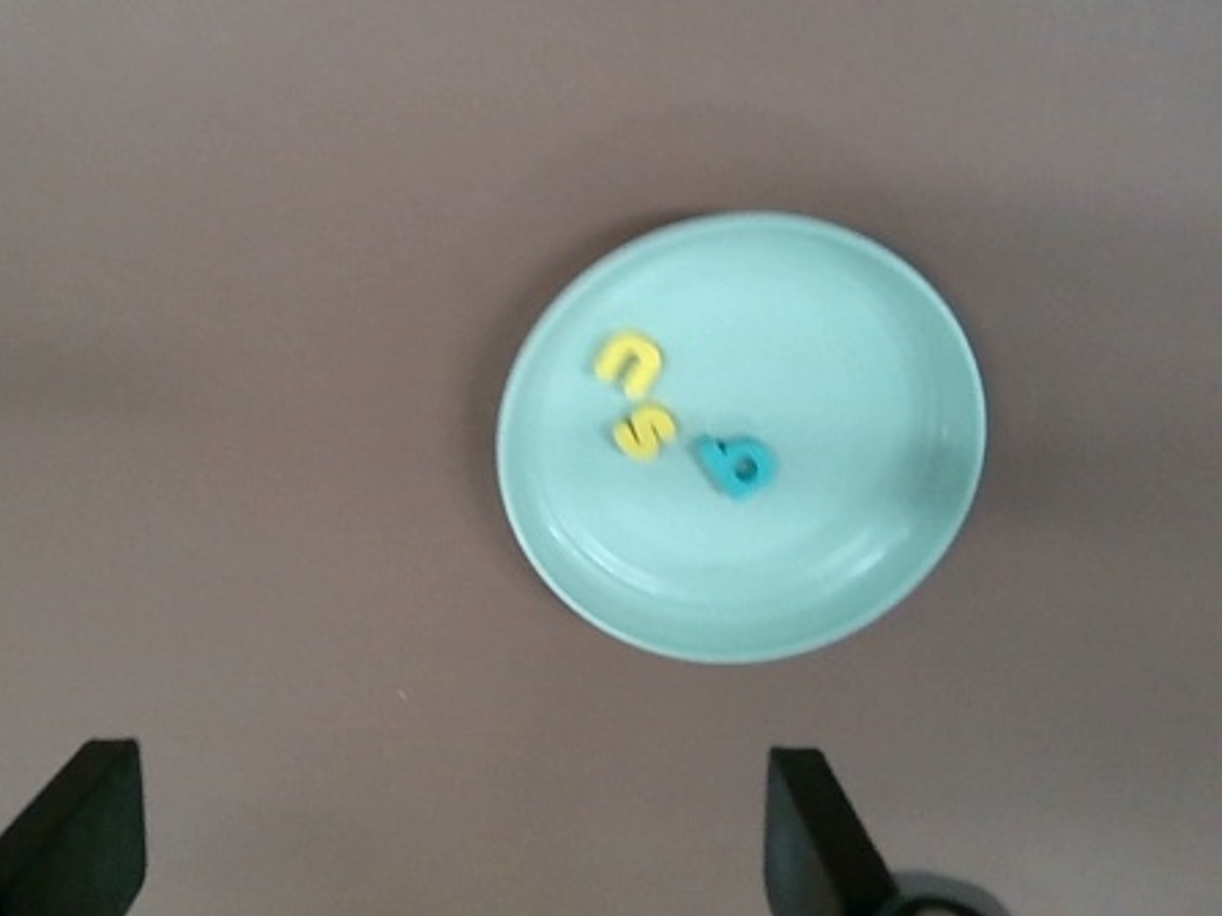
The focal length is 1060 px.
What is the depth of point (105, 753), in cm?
14.1
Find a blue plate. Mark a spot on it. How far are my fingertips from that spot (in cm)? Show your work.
Where the fingertips would meet: at (465, 769), depth ~ 16.4 cm
Blue plate: at (805, 340), depth ~ 43.4 cm
Ahead = object depth - fingertip depth = 43.4 - 16.4 = 27.0 cm
Right of the fingertips ~ 12.2 cm
Down from the fingertips ~ -7.8 cm
Straight-line distance = sqrt(ahead**2 + right**2 + down**2) = sqrt(27.0**2 + 12.2**2 + (-7.8)**2) = 30.6 cm
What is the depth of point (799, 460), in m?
0.45
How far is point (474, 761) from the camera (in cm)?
52.1
